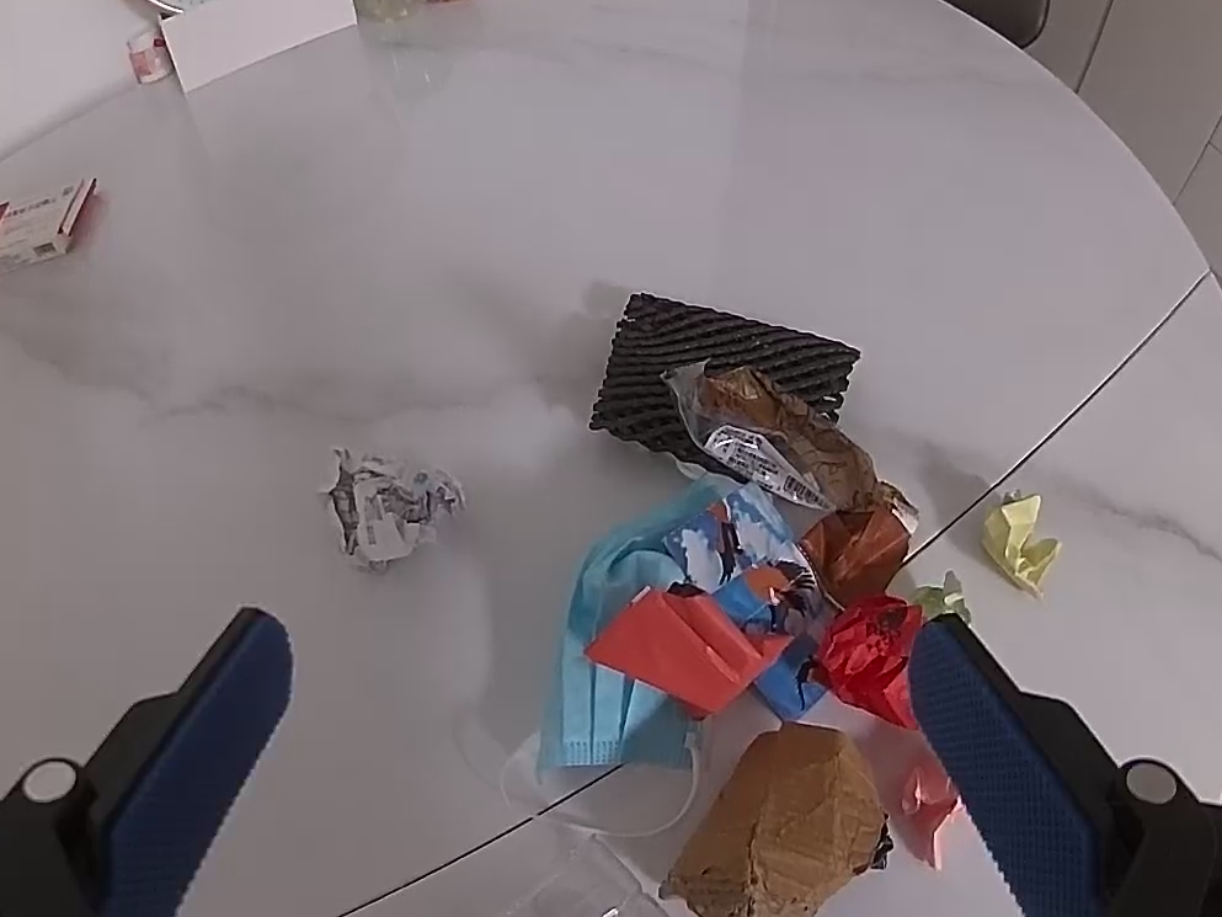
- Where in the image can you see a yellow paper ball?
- (1024, 542)
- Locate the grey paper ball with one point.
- (390, 505)
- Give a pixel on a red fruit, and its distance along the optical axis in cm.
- I can't see the red fruit here.
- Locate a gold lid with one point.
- I can't find the gold lid in this picture.
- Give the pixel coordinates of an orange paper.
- (673, 646)
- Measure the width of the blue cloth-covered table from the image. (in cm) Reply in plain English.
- I can't spot any blue cloth-covered table.
